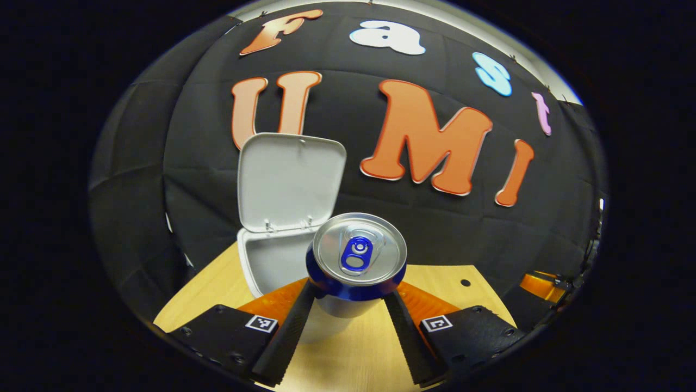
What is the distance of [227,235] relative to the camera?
0.69 metres

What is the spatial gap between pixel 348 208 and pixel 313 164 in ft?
0.80

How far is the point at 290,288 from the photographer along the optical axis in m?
0.11

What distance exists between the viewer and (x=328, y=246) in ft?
0.31

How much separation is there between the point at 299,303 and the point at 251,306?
3.2 cm

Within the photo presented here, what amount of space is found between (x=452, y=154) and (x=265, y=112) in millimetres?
580

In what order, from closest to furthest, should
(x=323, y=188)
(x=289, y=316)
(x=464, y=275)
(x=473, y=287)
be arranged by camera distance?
(x=289, y=316) → (x=323, y=188) → (x=473, y=287) → (x=464, y=275)

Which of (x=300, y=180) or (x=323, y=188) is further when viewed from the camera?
(x=323, y=188)

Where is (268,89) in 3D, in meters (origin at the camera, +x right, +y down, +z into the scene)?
(-0.241, -0.385, 0.395)

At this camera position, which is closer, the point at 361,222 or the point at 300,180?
the point at 361,222

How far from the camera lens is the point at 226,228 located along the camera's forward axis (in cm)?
67.4

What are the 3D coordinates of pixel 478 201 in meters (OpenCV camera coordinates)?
(0.471, 0.007, 0.495)

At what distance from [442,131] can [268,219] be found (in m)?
0.52

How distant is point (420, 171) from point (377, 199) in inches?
6.33

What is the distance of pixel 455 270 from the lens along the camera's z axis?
639 millimetres

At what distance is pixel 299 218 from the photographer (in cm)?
38.2

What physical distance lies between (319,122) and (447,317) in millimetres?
504

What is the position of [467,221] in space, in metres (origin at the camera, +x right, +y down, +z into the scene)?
(0.456, 0.096, 0.536)

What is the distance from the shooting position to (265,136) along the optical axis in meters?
0.25

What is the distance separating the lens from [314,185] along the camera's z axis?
365 mm

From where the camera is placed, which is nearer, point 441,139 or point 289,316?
point 289,316

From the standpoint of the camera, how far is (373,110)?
408 mm

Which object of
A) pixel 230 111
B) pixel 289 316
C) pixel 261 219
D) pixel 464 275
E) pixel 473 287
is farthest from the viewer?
pixel 464 275
